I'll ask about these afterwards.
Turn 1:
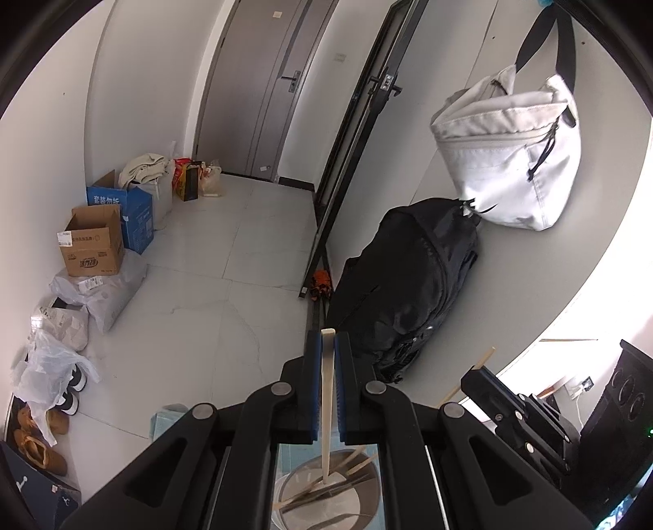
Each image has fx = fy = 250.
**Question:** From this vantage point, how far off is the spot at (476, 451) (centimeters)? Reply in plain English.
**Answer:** The spot at (476, 451) is at a depth of 4.7 cm.

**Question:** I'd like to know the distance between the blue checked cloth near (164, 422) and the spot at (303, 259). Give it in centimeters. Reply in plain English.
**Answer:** The distance of the blue checked cloth near (164, 422) from the spot at (303, 259) is about 120.2 cm.

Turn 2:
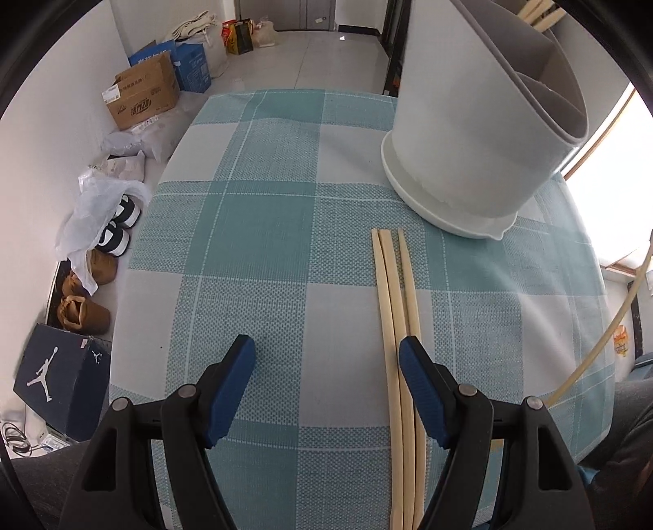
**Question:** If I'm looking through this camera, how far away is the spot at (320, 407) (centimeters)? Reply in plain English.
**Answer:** Looking through the camera, the spot at (320, 407) is about 11.0 cm away.

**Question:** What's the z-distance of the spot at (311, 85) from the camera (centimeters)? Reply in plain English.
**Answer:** The spot at (311, 85) has a depth from the camera of 89.7 cm.

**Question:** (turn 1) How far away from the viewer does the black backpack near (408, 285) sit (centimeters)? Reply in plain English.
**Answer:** The camera sees the black backpack near (408, 285) at a depth of 41.4 cm.

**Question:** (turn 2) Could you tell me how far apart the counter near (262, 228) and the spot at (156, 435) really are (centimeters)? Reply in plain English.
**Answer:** The real-world distance between the counter near (262, 228) and the spot at (156, 435) is approximately 11.9 cm.

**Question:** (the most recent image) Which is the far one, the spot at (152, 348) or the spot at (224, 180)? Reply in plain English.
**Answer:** Ranking the spot at (152, 348) and the spot at (224, 180) by depth, the farther comes out as the spot at (224, 180).

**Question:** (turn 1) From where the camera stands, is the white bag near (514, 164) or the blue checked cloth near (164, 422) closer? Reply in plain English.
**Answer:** Measured from the camera, the closer of the white bag near (514, 164) and the blue checked cloth near (164, 422) is the white bag.

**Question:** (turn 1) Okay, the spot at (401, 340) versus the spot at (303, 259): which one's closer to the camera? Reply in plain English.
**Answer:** Looking at the spot at (401, 340) and the spot at (303, 259), what sits nearer the lens is the spot at (401, 340).

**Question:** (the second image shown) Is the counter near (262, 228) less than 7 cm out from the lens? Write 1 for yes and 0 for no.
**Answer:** 0

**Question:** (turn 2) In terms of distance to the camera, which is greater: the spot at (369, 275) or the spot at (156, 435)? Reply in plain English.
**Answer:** Comparing the spot at (369, 275) with the spot at (156, 435), the object at greater depth is the spot at (369, 275).

